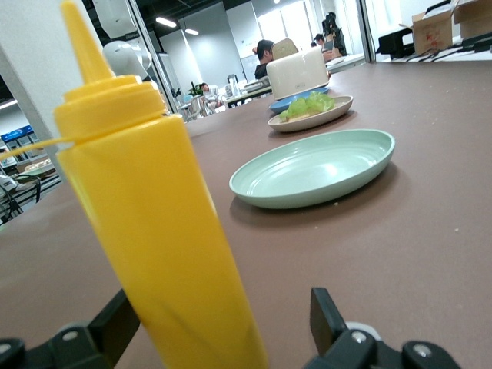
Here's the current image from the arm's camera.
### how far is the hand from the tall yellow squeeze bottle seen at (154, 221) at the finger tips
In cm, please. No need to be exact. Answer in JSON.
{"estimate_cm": 8}

